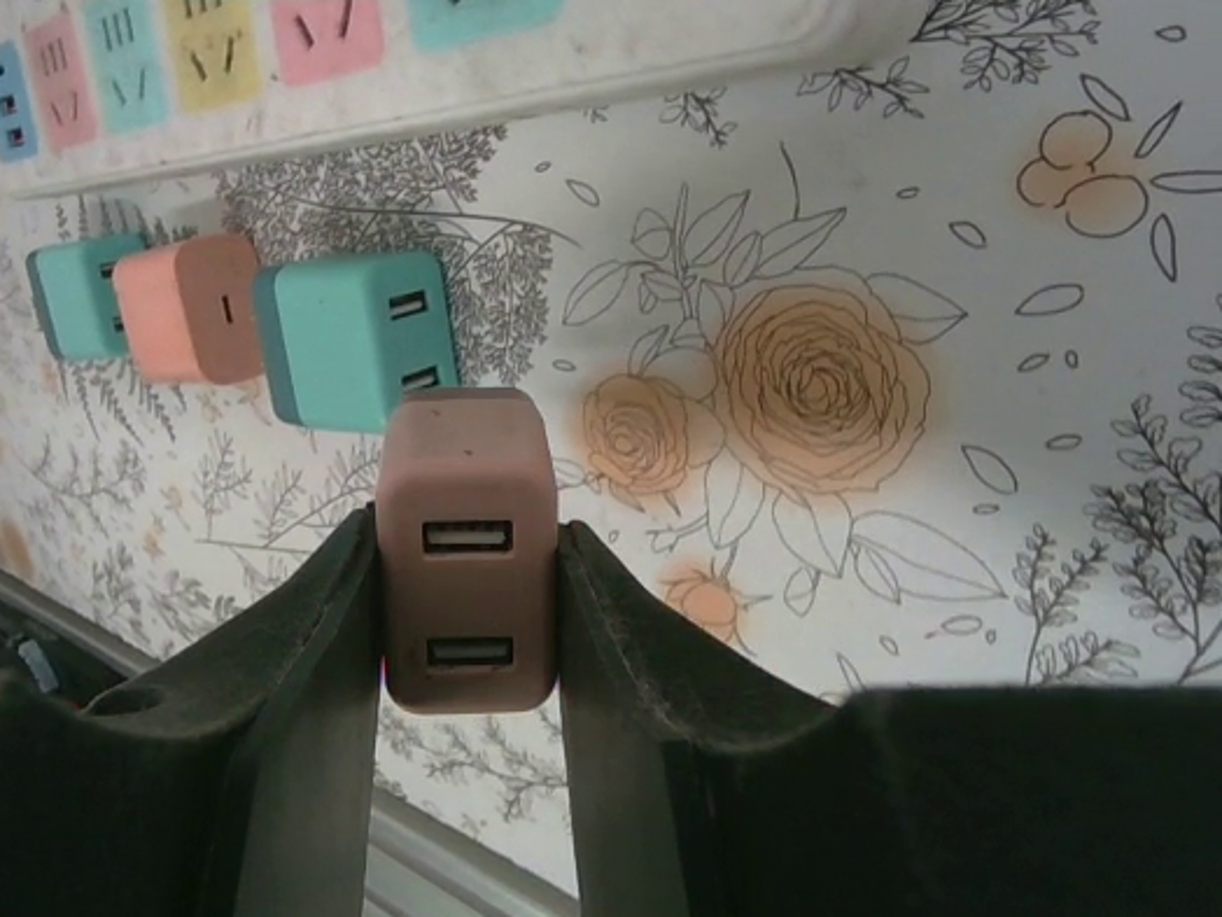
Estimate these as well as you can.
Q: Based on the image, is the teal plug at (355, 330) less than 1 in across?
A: No
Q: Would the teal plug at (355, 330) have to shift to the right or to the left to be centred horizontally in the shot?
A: Right
